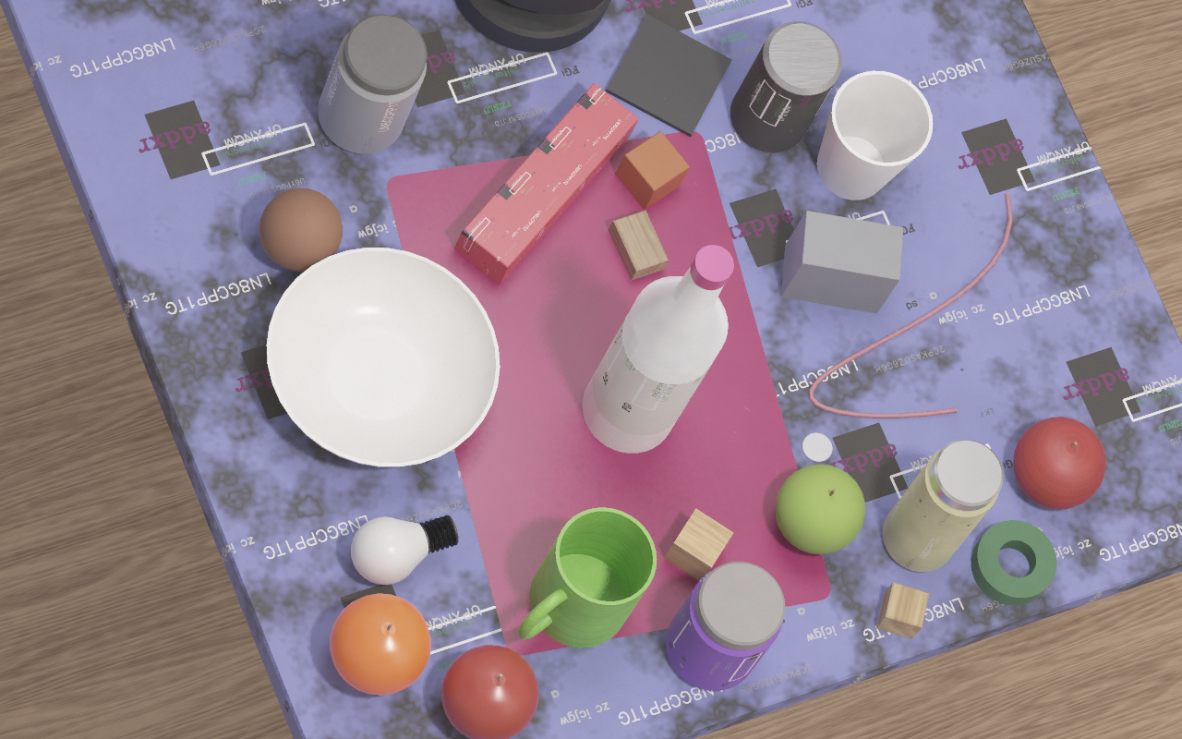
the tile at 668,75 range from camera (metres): 4.18
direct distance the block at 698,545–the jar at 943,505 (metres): 0.20
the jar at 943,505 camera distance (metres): 3.94
